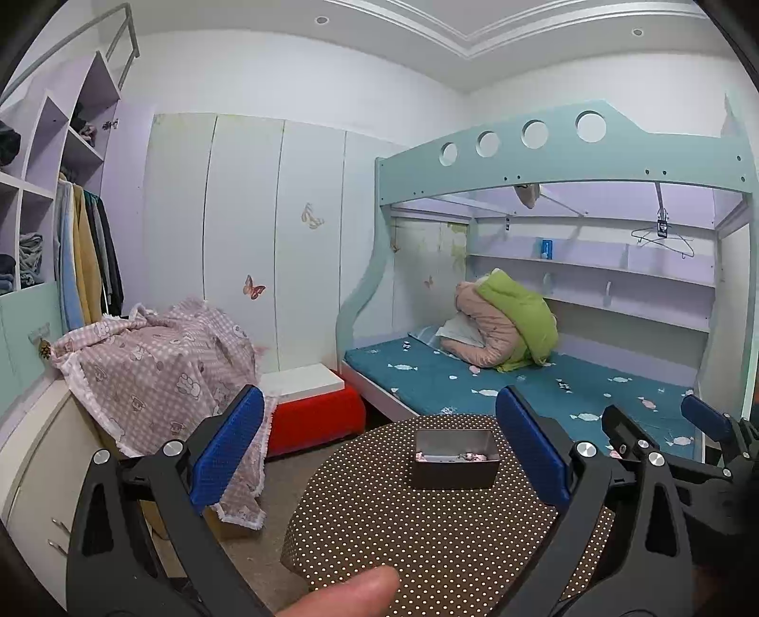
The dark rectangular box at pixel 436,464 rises 7 cm from the table.
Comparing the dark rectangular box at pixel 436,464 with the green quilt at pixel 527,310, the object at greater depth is the green quilt.
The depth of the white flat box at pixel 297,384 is 144 cm.
